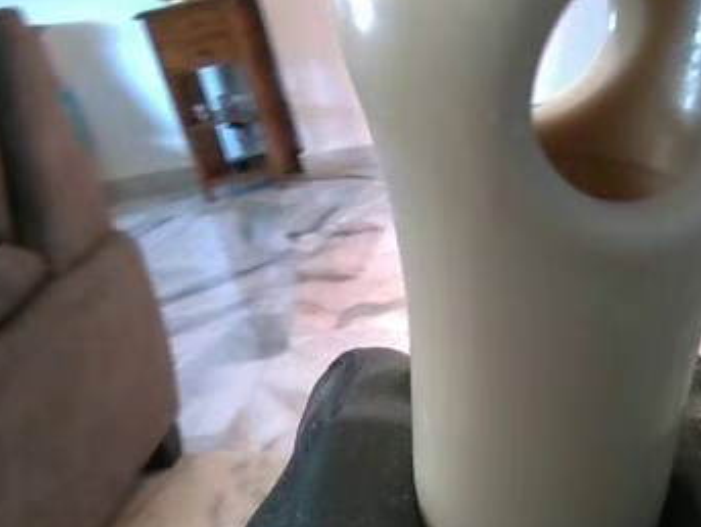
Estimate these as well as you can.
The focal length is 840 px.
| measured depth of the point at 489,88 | 3 in |
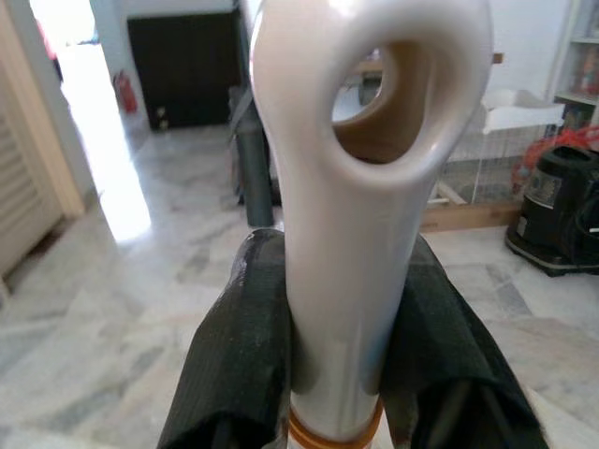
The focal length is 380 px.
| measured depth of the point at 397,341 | 3 in |
